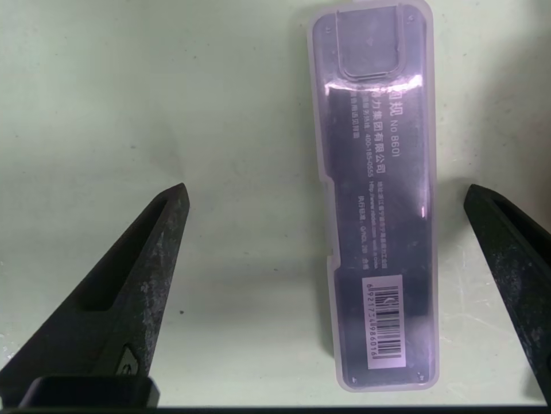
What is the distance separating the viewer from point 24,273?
0.15m

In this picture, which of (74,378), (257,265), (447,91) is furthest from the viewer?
(257,265)

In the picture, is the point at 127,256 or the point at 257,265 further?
the point at 257,265

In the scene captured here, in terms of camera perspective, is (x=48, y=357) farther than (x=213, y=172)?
No

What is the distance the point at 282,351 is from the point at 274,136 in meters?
0.08

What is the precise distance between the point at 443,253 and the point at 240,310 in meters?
0.08

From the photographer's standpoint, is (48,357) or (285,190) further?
(285,190)

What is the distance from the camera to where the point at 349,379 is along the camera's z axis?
0.417 feet

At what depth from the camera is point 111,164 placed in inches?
5.30

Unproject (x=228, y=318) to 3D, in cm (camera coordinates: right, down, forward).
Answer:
(-1.8, 4.3, 14.3)

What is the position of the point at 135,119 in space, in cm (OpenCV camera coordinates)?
(-4.8, -3.0, 13.0)

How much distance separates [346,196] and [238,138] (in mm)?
42

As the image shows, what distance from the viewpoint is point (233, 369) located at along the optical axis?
148mm

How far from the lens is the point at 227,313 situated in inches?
5.62

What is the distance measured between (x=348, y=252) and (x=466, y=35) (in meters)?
0.08

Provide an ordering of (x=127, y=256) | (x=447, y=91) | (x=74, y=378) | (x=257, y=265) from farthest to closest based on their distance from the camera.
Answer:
(x=257, y=265)
(x=447, y=91)
(x=127, y=256)
(x=74, y=378)

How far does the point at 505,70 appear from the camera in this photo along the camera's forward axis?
0.11m

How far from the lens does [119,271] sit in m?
0.09

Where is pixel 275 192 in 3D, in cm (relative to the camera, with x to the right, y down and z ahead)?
(0.0, -0.5, 13.0)

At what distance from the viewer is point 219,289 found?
14.1 cm

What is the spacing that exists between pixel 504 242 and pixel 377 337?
2.04 inches

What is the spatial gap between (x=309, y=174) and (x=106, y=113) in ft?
0.24

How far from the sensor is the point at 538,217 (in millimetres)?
122
